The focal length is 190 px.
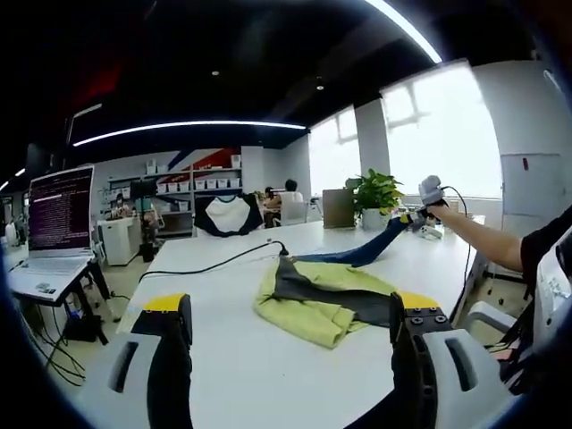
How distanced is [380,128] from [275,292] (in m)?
3.083

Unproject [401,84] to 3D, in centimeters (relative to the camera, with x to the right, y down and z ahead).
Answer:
(170.4, -199.4, 205.5)

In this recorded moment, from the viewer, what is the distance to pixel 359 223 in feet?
4.245

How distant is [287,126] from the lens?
4.030 metres

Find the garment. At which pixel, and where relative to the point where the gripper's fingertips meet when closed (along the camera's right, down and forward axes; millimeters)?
(326, 299), offset (76, 138, 244)

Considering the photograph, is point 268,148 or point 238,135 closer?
point 238,135

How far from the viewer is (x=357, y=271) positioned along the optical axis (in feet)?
1.613

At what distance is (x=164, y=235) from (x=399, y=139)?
5.773m

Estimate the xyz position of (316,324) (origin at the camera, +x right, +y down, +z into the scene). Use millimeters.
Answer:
(42, 196, 283)

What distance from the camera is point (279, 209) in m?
3.287

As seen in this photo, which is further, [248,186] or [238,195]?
[248,186]

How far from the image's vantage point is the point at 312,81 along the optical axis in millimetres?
2485

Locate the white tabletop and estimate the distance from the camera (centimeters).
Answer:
(232,357), 21.0 centimeters

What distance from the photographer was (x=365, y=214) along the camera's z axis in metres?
1.098

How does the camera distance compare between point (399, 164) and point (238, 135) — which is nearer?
point (399, 164)

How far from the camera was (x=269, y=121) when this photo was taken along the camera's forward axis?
13.520 feet

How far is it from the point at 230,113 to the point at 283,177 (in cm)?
279.8

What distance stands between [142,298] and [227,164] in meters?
5.260

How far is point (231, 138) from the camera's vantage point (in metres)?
4.964
